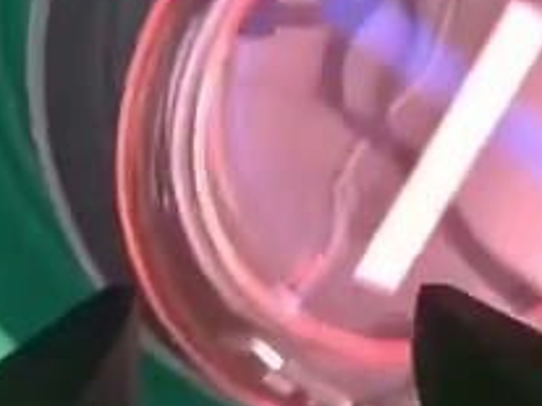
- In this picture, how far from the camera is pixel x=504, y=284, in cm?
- Approx. 19.8 cm.
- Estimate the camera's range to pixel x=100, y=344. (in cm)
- Approx. 8.6 cm.
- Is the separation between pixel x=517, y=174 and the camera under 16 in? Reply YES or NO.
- YES.
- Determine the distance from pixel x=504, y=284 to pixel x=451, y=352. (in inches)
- Approx. 4.1 in.
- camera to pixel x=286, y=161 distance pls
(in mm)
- Approx. 180 mm.
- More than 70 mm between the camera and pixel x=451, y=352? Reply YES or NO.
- YES.
